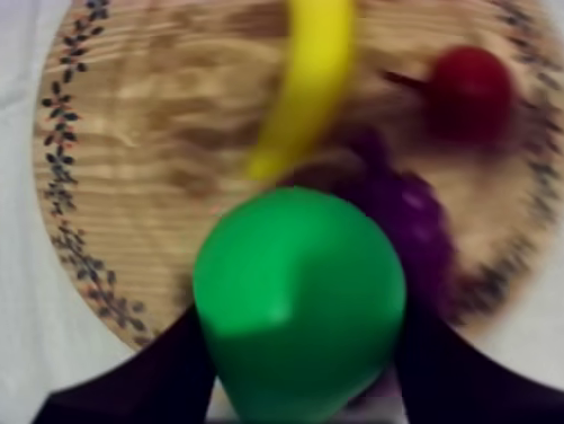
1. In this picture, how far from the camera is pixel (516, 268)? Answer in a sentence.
That's 198 mm.
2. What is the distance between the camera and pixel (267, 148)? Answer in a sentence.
I'd say 195 mm.
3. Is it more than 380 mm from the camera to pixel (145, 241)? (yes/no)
no
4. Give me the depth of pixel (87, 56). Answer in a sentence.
It's 219 mm away.
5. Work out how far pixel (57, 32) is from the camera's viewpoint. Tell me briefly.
Depth: 217 mm.
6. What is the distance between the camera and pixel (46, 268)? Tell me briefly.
Close to 232 mm.
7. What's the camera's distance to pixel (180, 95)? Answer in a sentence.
I'd estimate 220 mm.
